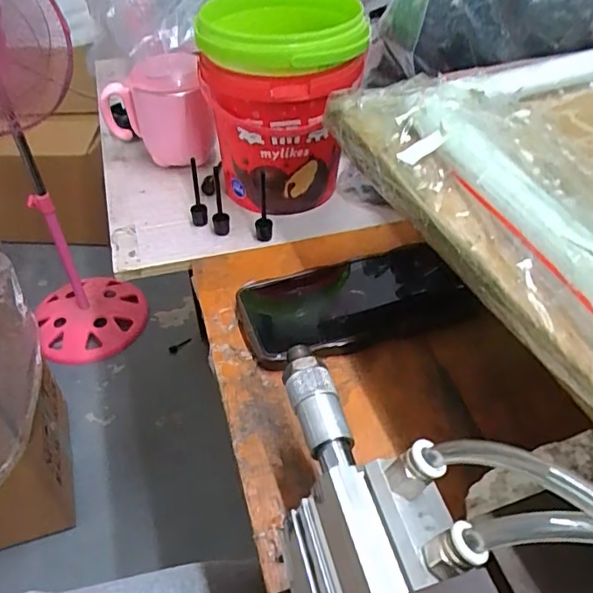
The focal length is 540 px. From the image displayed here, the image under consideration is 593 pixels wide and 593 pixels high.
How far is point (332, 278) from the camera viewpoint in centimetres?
56.0

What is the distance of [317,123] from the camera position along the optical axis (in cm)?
43.6

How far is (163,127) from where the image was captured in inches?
22.56

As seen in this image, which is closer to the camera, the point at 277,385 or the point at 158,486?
the point at 277,385

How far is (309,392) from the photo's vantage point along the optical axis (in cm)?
25.9

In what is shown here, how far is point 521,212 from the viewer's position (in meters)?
0.241

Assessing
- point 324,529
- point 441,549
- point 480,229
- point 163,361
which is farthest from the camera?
point 163,361

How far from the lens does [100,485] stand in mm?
1049

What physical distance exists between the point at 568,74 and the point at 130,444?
1035 mm

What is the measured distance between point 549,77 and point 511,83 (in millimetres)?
28

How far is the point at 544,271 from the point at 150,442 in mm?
1040

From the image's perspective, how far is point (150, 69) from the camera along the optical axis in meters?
0.497

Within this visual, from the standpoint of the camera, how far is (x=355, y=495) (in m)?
0.200

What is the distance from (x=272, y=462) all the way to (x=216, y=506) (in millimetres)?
783

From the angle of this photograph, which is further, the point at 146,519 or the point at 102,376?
the point at 102,376

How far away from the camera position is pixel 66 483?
99.3cm

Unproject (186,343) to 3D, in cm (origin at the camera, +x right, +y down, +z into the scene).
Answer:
(-27.6, 11.9, 131.8)

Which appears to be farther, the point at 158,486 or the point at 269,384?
the point at 158,486

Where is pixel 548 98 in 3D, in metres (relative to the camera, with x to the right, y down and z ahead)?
(0.149, -0.117, 0.340)

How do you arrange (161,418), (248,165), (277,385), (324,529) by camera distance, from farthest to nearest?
(161,418) → (248,165) → (277,385) → (324,529)

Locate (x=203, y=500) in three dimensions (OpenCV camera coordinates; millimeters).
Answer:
(-183, 402, 1028)

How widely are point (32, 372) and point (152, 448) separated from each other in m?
0.346

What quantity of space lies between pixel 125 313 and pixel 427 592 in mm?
1276
